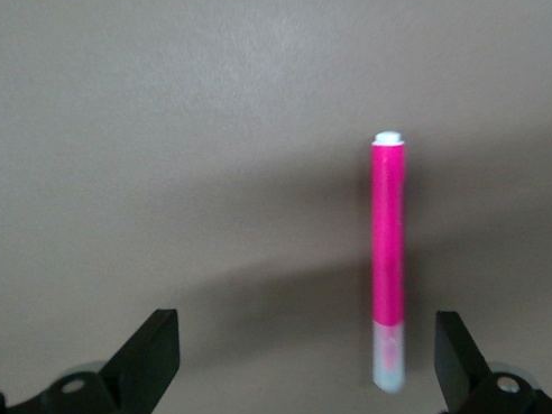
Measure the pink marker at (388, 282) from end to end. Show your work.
Actual size ≈ 13.6 cm
Opposite edges: (388, 131), (388, 392)
Size in pixels = 392 − 131 = 261 px
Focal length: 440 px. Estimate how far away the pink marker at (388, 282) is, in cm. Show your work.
Distance from the camera = focal length × actual size / size in pixels = 440 × 13.6 / 261 = 22.9 cm
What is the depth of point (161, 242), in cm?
21.5
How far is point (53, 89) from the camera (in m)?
0.205
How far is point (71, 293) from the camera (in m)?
0.216
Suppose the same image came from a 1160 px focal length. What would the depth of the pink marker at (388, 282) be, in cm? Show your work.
Distance from the camera = focal length × actual size / size in pixels = 1160 × 13.6 / 261 = 60.4 cm
